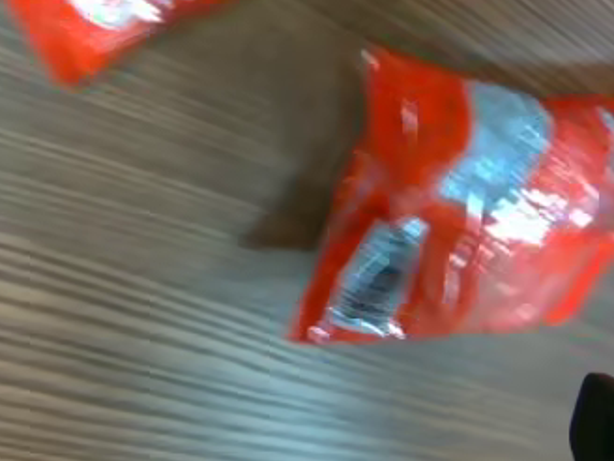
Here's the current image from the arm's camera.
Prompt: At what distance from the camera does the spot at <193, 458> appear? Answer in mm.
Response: Maybe 248 millimeters.

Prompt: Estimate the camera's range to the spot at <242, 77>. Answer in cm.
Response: 18.3 centimeters or so.

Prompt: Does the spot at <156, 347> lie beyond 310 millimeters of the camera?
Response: Nope

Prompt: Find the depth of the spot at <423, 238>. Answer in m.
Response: Somewhere near 0.198 meters.

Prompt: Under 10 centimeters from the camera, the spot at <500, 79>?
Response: Nope

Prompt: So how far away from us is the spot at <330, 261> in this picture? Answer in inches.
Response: 7.9 inches from the camera.

